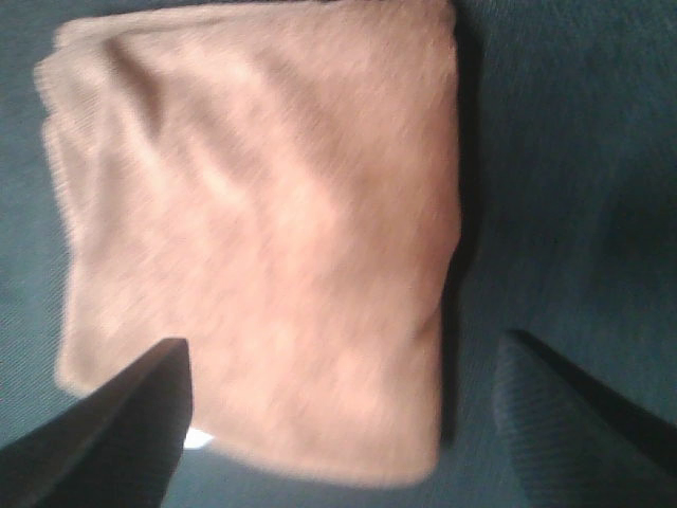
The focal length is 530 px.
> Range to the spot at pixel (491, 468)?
0.180 metres
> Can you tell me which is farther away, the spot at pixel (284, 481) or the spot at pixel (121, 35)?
The spot at pixel (284, 481)
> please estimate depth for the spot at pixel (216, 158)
0.176 metres
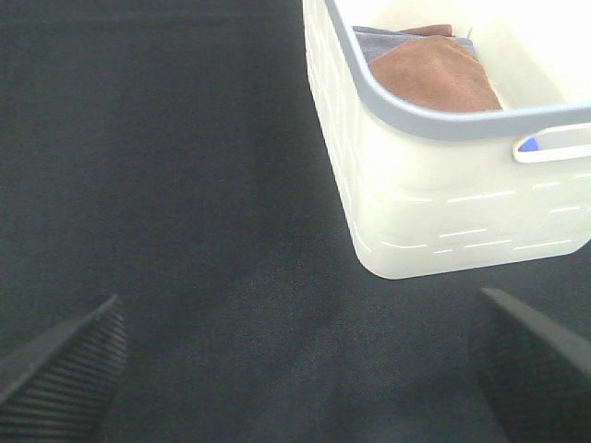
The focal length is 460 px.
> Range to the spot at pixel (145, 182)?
0.488 metres
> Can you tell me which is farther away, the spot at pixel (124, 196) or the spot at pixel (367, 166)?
The spot at pixel (124, 196)
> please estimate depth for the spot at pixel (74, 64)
0.607 metres
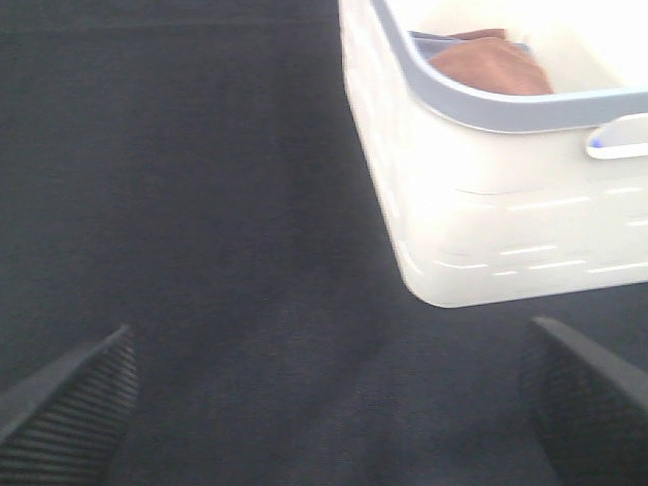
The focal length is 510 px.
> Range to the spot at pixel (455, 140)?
0.262 metres
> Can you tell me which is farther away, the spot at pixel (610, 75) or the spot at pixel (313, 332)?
The spot at pixel (610, 75)
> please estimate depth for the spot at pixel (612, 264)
0.378 metres
